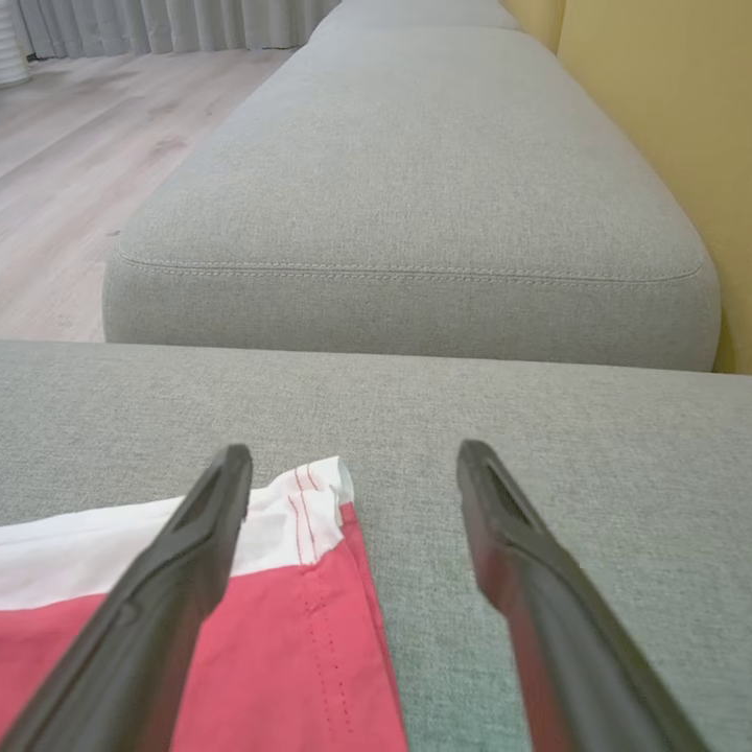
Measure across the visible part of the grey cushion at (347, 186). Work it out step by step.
Real size ~ 48.7 cm
Endpoints: (171, 178), (675, 202)
Size in pixels = sqrt((675 - 171)**2 + (202 - 178)**2) = 505 px
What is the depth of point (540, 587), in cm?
7.4
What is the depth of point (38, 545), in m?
0.163
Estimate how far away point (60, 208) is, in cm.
138.0
